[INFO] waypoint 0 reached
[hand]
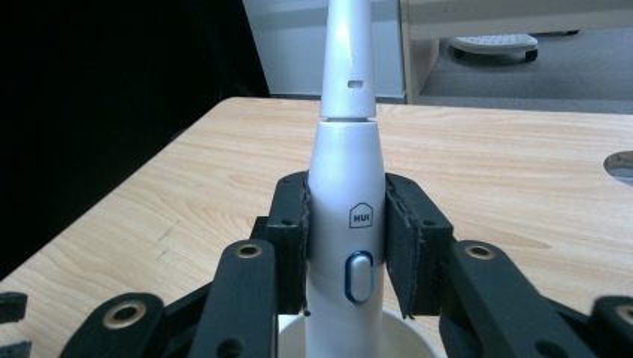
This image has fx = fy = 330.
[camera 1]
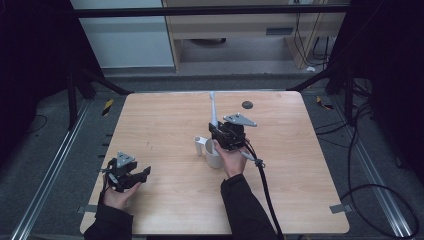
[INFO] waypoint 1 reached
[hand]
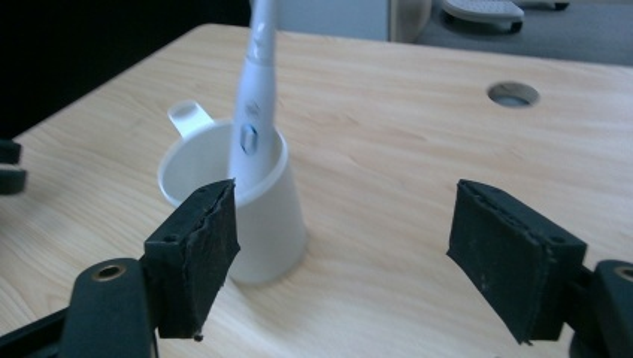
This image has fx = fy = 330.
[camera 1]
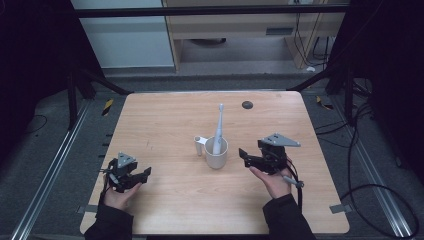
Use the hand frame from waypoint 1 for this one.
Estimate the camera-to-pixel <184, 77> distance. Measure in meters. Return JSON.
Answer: {"result_m": 0.483}
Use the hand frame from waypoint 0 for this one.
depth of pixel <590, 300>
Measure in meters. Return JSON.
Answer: {"result_m": 0.204}
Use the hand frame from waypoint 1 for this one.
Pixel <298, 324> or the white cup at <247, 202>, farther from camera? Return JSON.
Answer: {"result": "pixel <298, 324>"}
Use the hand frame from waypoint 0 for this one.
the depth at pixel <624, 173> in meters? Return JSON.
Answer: {"result_m": 0.269}
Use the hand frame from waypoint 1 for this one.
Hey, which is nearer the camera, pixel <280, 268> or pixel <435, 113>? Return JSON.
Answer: {"result": "pixel <280, 268>"}
